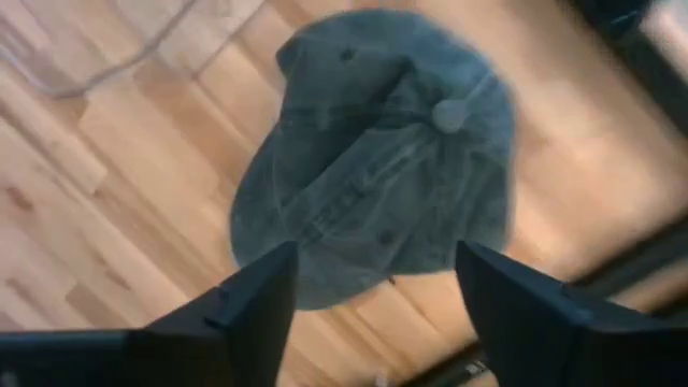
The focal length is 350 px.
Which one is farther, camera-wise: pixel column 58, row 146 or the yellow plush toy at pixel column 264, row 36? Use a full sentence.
I don't see a yellow plush toy.
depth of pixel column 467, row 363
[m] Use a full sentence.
The distance between the camera and pixel column 467, row 363 comes out to 0.307m.
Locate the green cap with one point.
column 376, row 161
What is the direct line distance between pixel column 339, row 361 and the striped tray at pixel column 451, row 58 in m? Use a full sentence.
I don't see a striped tray.
